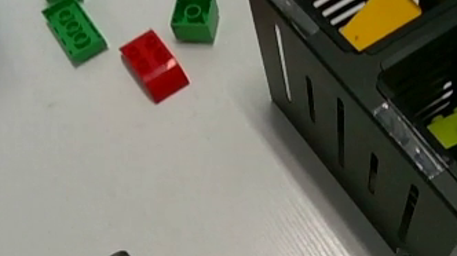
If the black box near (364, 105) were pushed to the long green brick near (80, 39), would it move closer to the viewer or farther from the viewer?
a: farther
b: closer
a
From the black box near (364, 105), is the long green brick near (80, 39) down or up in the frame?
a: down
b: up
b
To put the long green brick near (80, 39) where the black box near (364, 105) is, should it go right or left in the photo?
a: left
b: right
b
Is the long green brick near (80, 39) narrow enough to fit in a gripper that opens to 1.5 cm?
a: Yes
b: No
b
